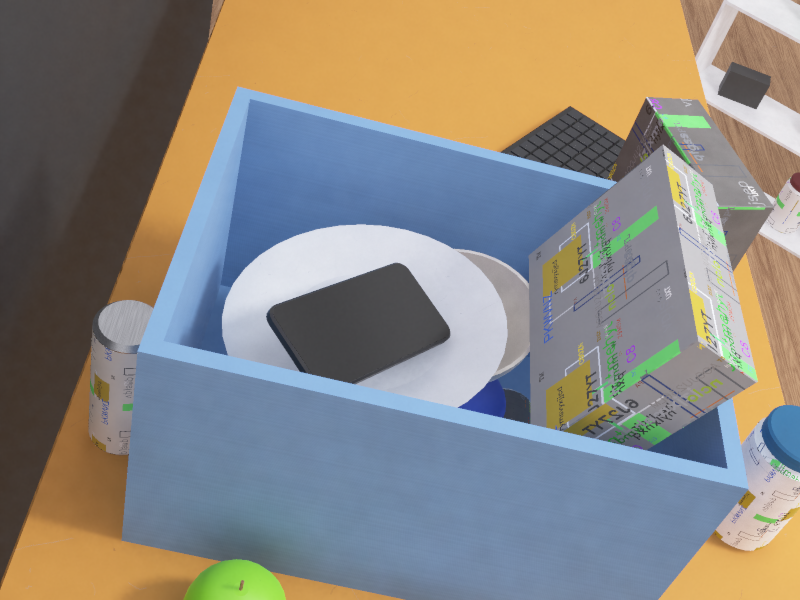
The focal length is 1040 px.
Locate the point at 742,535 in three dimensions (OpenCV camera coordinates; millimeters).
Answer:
(297, 204, 901)

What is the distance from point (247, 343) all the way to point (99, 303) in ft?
2.38

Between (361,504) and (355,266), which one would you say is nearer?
(361,504)

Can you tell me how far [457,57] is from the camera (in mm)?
1392

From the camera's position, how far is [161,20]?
4.748ft

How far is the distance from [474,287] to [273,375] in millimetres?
240

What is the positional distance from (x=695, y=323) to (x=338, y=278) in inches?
12.21

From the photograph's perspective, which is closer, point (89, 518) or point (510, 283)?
point (89, 518)

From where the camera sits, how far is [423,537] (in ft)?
2.46

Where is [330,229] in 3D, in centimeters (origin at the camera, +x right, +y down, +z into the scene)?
(-5.8, -5.9, 87.2)

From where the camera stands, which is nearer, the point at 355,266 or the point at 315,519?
the point at 315,519

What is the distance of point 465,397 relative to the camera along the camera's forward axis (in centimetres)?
75.0

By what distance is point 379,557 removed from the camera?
77.2 cm

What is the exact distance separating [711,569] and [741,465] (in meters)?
0.25

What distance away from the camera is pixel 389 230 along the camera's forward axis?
34.48 inches

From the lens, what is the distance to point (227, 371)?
2.110 ft

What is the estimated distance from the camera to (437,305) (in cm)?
83.3
